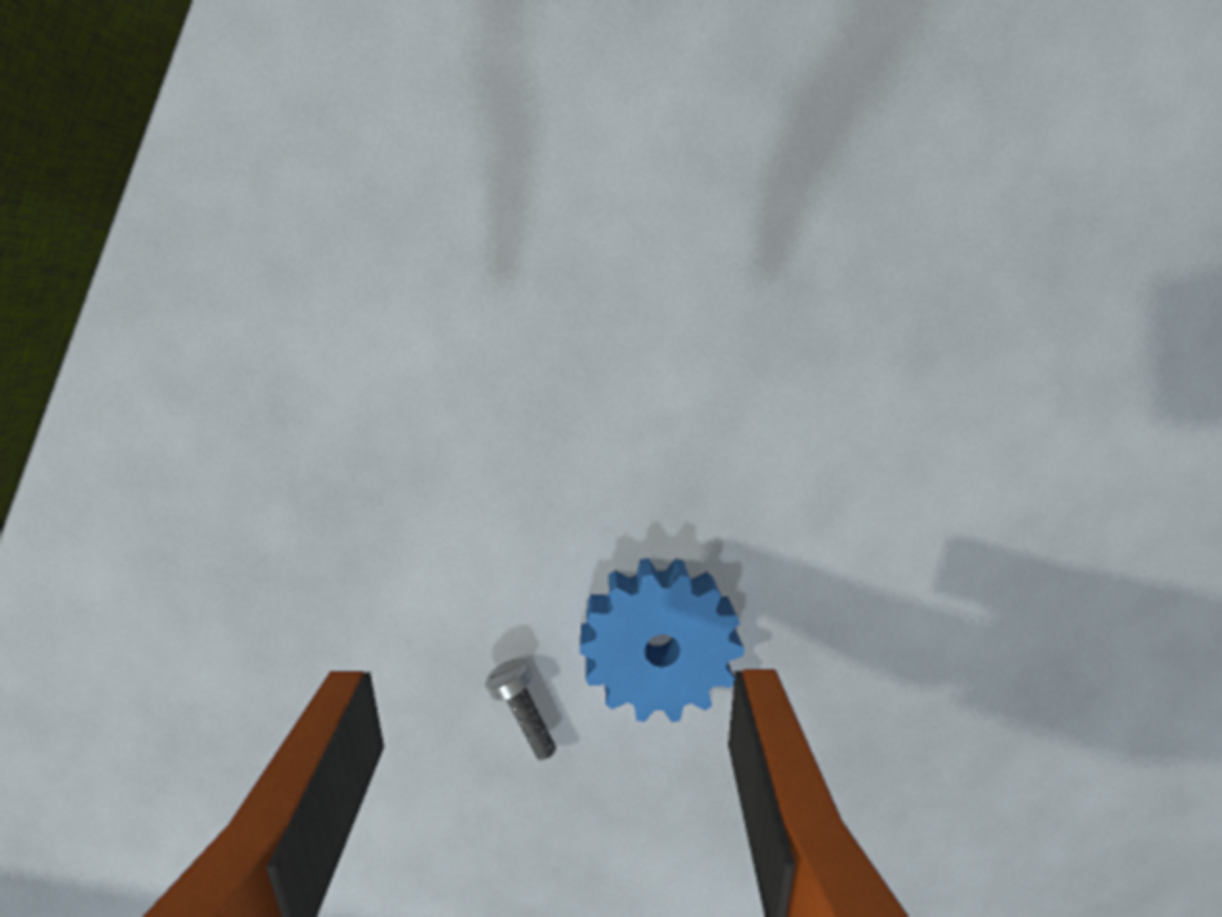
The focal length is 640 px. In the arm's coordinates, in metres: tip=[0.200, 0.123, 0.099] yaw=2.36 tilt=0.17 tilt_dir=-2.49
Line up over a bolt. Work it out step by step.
Bolt: at (524, 705)
Where the gripper would land: (571, 532)
Offset right in the picture ≈ -0.016 m
Offset up in the picture ≈ -0.057 m
Picture right, in the arm's axes = (cos(yaw), sin(yaw)) = (cos(2.36), sin(2.36)) = (-0.710, 0.704)
Picture up, in the arm's axes = (-sin(yaw), cos(yaw)) = (-0.704, -0.710)
Move = offset right × picture right + offset up × picture up = -0.016 × (-0.710, 0.704) + (-0.057) × (-0.704, -0.710) = (0.051, 0.029) m
Goal = tip + move = (0.200, 0.123) + (0.051, 0.029) = (0.251, 0.152) m
Length of the move = √(0.051² + 0.029²) = 0.059 m
Lined up already (within 0.02 m)? 0.059 ≥ 0.02, so no
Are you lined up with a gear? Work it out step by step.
Gear: at (669, 661)
Where the gripper would land: (571, 532)
Offset right in the picture ≈ 0.032 m
Offset up in the picture ≈ -0.040 m
Picture right, in the arm's axes = (cos(yaw), sin(yaw)) = (cos(2.36), sin(2.36)) = (-0.710, 0.704)
Picture up, in the arm's axes = (-sin(yaw), cos(yaw)) = (-0.704, -0.710)
Move = offset right × picture right + offset up × picture up = 0.032 × (-0.710, 0.704) + (-0.040) × (-0.704, -0.710) = (0.005, 0.051) m
Goal = tip + move = (0.200, 0.123) + (0.005, 0.051) = (0.205, 0.174) m
Length of the move = √(0.005² + 0.051²) = 0.051 m
Lined up (within 0.02 m)? 0.051 ≥ 0.02, so no
